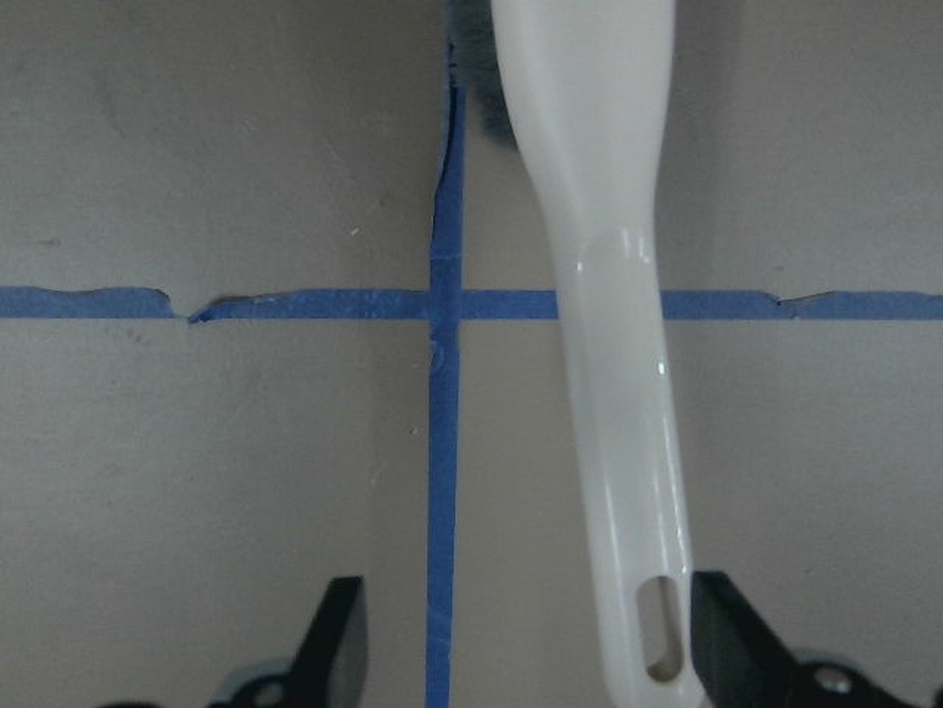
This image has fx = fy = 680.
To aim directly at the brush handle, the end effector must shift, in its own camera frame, up.
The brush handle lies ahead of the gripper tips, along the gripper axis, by 3 centimeters.
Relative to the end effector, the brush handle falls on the right.
